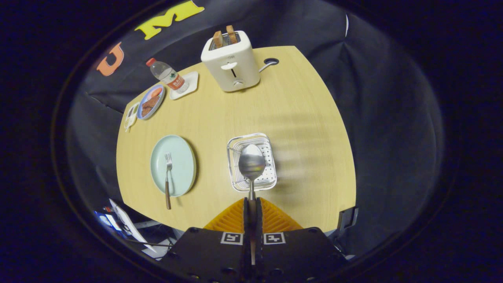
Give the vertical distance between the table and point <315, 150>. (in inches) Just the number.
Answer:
0.0
